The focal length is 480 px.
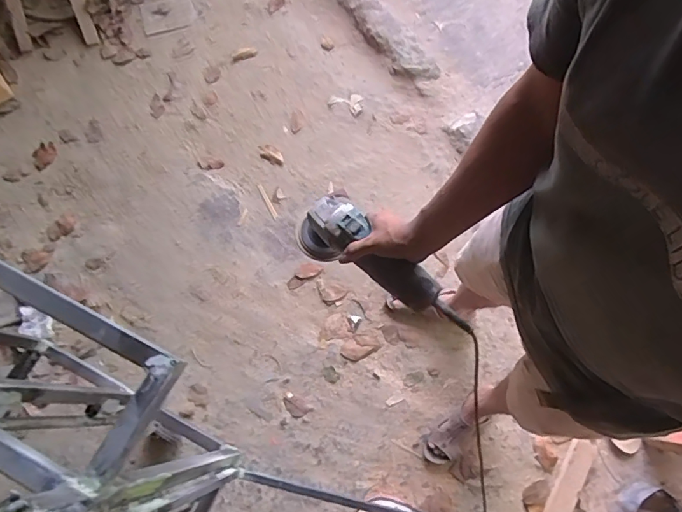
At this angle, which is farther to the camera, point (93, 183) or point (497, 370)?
point (93, 183)

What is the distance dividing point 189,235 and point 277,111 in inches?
20.96

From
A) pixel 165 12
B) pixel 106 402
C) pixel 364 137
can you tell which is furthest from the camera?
pixel 165 12

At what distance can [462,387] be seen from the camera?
141.9 centimetres

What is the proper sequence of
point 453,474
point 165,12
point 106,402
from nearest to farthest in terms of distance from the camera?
point 106,402 < point 453,474 < point 165,12

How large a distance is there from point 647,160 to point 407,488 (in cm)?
133.3

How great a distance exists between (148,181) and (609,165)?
5.392 feet

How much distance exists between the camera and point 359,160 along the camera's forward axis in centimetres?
165.6

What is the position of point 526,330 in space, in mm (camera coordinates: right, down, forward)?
(240, 96, 594)

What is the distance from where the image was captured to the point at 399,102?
1.701 metres

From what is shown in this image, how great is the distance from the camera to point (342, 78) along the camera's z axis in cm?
176.2

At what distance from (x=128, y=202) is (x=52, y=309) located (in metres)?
1.094

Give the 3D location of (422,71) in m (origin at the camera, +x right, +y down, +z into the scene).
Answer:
(0.295, -0.661, 1.698)

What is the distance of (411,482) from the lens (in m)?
1.354

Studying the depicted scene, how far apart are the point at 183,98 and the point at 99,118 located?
0.288 metres

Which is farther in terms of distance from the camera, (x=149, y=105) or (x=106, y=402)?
(x=149, y=105)

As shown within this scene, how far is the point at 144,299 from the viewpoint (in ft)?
5.188

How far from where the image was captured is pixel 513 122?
0.478 metres

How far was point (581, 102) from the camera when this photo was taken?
0.862ft

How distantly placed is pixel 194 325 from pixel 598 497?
131.7 cm

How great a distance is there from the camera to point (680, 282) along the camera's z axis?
0.240 metres

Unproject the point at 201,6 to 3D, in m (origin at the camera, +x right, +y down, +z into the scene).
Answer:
(-0.514, -0.937, 1.853)

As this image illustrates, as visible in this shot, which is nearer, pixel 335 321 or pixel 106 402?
pixel 106 402
